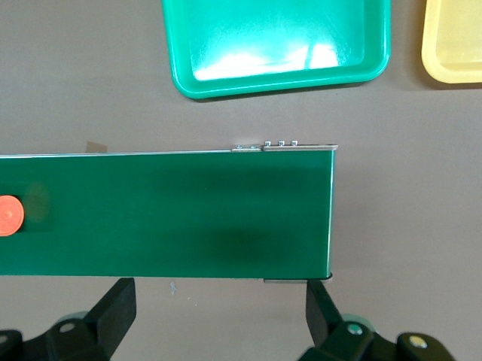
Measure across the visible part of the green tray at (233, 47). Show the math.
Physical span ≈ 25.2 cm
Edge pixels: (169, 49), (389, 49)
Span in pixels = 389 - 169 = 220 px
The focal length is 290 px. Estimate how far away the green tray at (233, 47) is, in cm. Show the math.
Distance from the camera = focal length · physical span / span in pixels = 290 · 25.2 / 220 = 33.2 cm
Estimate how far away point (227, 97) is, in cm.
37.0
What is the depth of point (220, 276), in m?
0.341
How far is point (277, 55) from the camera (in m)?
0.355
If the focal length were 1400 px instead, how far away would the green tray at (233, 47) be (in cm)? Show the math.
Distance from the camera = focal length · physical span / span in pixels = 1400 · 25.2 / 220 = 160.4 cm
